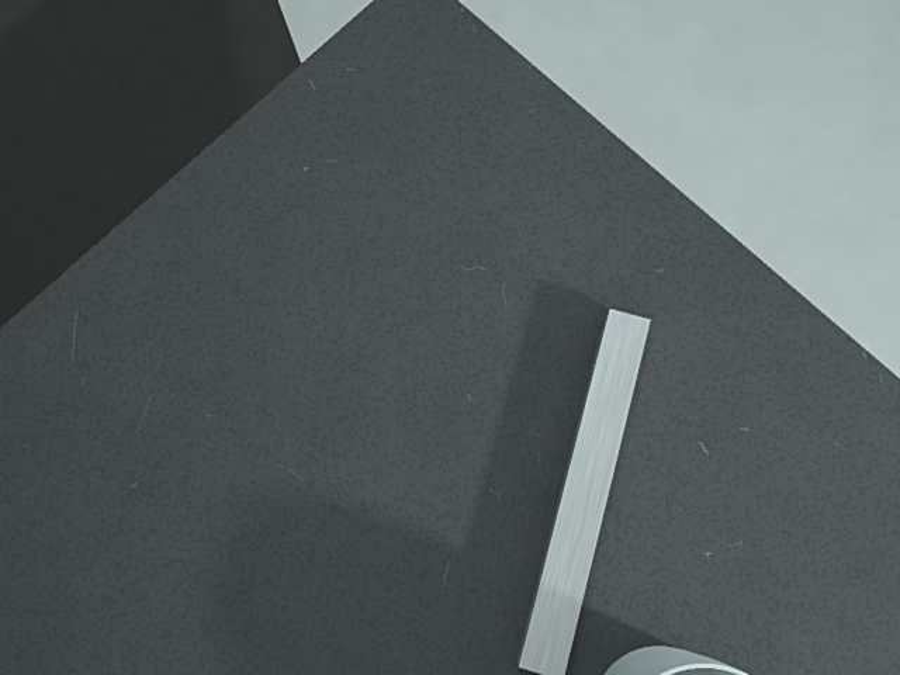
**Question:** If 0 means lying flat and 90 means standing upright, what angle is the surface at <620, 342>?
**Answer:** 0 degrees

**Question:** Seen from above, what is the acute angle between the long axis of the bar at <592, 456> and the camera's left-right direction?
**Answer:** 74 degrees

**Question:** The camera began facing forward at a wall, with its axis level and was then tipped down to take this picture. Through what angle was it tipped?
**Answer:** 76 degrees

